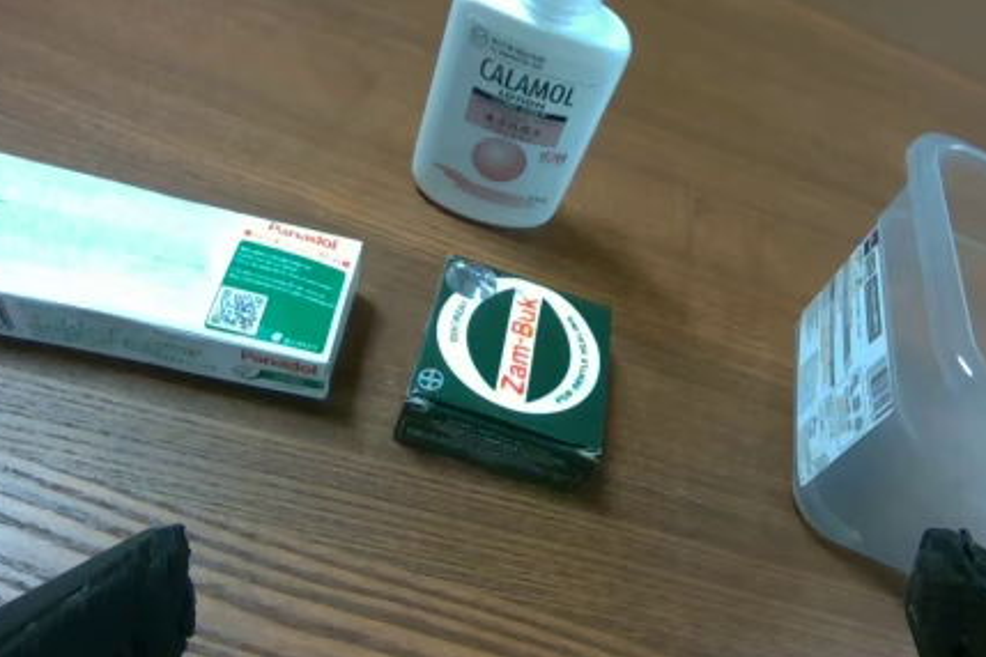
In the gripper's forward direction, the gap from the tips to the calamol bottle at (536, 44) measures 18.5 centimeters.
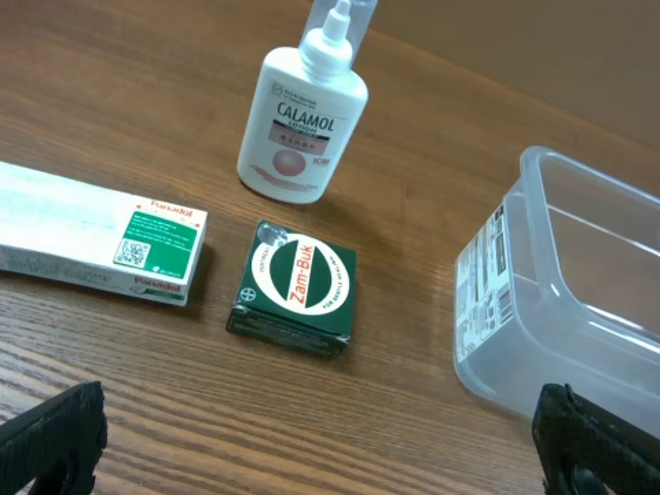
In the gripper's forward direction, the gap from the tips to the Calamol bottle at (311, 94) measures 18.5 centimeters.
